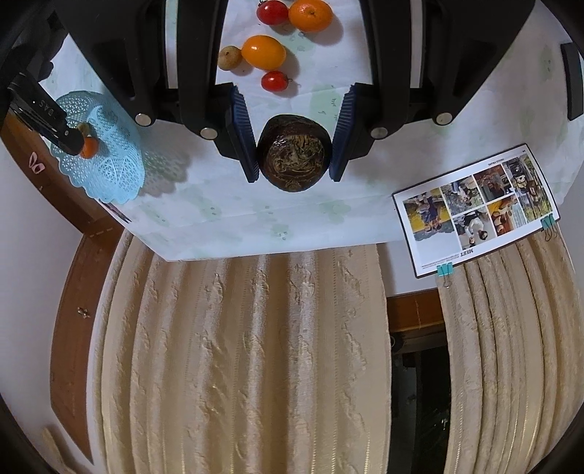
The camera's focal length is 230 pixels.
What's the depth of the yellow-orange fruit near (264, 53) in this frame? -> 157 mm
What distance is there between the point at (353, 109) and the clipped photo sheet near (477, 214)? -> 321 mm
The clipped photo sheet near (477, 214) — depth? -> 256 mm
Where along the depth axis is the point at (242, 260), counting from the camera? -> 773 mm
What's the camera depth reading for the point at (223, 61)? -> 168 mm
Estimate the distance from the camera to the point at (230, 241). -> 478 mm
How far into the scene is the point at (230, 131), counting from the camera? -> 73 mm
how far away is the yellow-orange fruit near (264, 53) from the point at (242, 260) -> 687 mm
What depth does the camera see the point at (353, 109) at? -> 66 mm
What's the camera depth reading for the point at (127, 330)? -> 684 mm
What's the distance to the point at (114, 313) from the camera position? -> 700 mm
